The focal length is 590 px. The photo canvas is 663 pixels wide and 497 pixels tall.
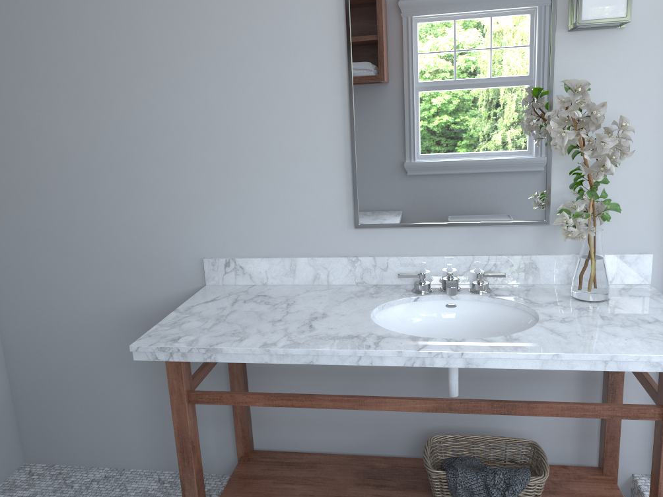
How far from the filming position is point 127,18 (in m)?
2.17

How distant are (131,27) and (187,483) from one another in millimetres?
1630

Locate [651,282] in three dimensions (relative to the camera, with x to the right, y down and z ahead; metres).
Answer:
(1.14, 0.12, 2.08)

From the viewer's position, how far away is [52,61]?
226 centimetres

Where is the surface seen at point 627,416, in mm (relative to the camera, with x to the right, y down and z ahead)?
(810, 459, 1602)

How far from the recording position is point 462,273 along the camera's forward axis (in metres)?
2.17

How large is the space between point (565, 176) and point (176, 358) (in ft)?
4.71

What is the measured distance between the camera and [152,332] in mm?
1858

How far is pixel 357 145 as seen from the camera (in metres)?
2.11

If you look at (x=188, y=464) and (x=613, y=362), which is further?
(x=188, y=464)

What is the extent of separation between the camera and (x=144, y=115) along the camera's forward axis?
225 centimetres

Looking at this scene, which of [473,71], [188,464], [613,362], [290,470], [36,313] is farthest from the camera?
[36,313]

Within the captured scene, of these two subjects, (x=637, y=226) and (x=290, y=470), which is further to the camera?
(x=290, y=470)

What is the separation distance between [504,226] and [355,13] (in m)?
0.91

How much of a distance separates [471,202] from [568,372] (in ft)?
2.46

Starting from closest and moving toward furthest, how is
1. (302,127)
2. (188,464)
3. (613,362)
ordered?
(613,362) → (188,464) → (302,127)

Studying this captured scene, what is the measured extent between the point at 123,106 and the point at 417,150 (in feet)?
3.74

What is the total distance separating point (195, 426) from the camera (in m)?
1.88

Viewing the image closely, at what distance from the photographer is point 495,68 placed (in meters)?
1.98

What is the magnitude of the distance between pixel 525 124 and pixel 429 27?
0.47 m

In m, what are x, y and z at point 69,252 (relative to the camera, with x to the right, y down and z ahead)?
(-1.09, 0.02, 2.44)

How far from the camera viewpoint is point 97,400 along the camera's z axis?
8.52 feet
